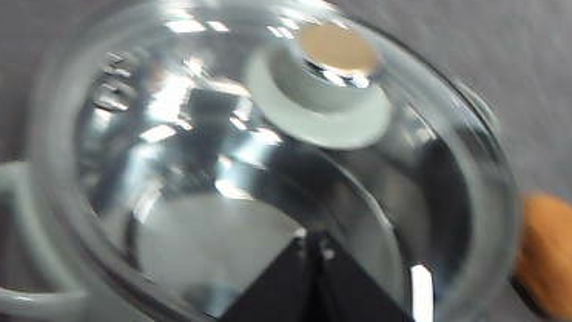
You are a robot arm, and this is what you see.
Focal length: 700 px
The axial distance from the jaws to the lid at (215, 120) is 10.9 in.
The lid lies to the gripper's left.
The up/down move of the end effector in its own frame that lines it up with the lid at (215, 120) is 3.1 in down.
